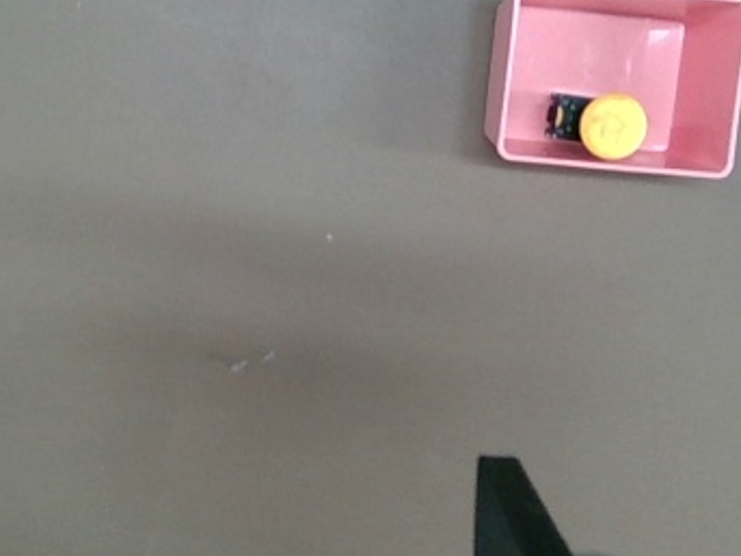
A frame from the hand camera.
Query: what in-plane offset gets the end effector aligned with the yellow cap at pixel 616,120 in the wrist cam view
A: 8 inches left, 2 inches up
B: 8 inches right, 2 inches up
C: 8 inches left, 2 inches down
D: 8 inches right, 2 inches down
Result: B: 8 inches right, 2 inches up
